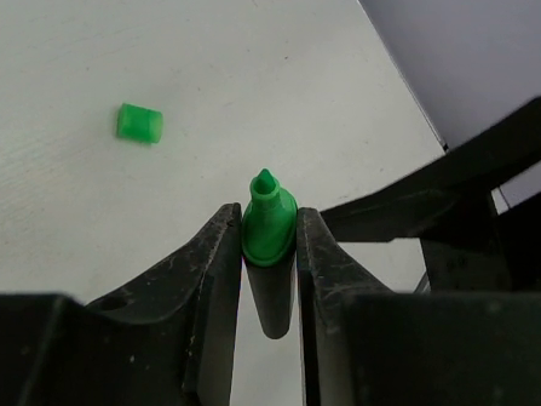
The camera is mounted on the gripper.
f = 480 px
**How far should the jaws open to grab the green cap at (270,213), in mm?**
15 millimetres

